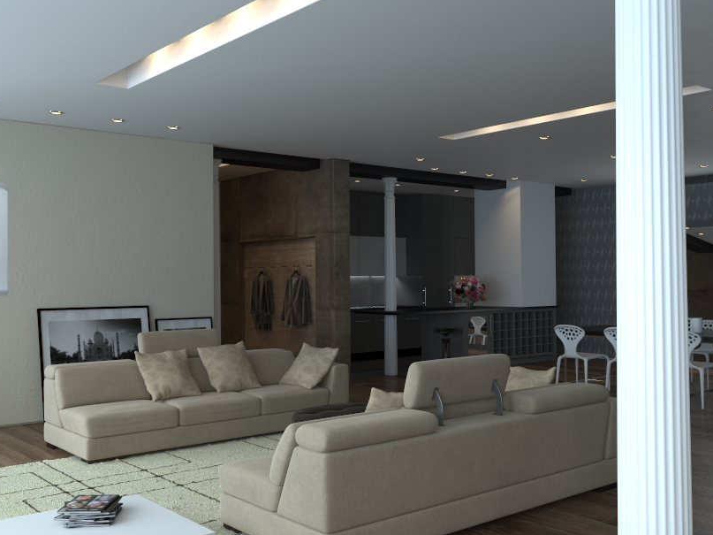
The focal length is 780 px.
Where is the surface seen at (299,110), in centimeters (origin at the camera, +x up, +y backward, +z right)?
(148, -735, -54)

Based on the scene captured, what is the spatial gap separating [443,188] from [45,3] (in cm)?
995

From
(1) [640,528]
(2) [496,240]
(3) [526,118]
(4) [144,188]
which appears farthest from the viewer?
(2) [496,240]

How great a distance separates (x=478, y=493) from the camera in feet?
14.2

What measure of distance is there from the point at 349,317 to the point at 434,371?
6093 millimetres

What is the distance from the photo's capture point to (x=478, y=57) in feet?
18.5

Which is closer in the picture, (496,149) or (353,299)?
(496,149)

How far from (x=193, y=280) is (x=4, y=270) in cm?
640

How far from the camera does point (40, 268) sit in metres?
7.86

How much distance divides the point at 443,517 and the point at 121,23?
3.49m

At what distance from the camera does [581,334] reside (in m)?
9.49

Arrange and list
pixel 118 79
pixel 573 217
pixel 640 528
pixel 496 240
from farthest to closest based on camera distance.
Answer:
pixel 573 217
pixel 496 240
pixel 118 79
pixel 640 528

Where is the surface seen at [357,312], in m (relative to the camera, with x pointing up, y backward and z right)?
(-0.67, -11.71, 0.01)

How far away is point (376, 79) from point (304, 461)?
3.49 m

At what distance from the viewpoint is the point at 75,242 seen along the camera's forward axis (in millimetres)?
8093

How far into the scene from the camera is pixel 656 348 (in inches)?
76.4

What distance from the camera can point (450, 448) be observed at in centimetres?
417

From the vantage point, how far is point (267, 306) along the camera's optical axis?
37.9ft

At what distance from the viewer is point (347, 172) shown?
10.4m

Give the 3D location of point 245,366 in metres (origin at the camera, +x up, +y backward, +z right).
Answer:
(-0.92, -7.30, -1.04)

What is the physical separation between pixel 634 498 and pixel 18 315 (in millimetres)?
7031

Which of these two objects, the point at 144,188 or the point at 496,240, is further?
the point at 496,240

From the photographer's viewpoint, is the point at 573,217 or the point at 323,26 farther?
the point at 573,217
